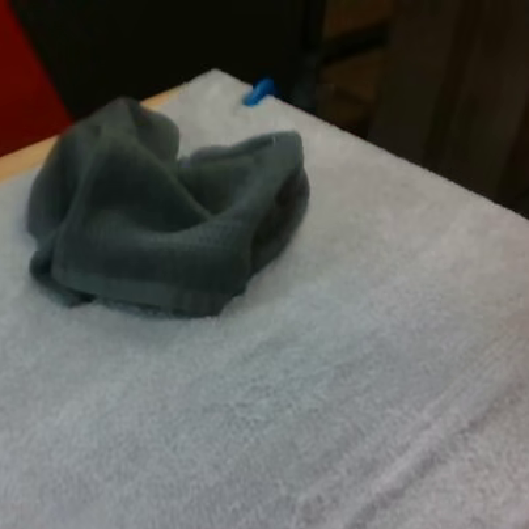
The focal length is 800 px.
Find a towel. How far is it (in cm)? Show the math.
Location: (164, 216)
Endpoints: (32, 188), (288, 240)
Apparent size = √((288 - 32)² + (240 - 188)²) = 261 px
Actual size ≈ 20.3 cm
Depth = focal length × actual size / apparent size = 800 × 20.3 / 261 = 62.2 cm
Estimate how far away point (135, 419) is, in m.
0.503
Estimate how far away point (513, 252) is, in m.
0.640
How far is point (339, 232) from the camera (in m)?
0.645
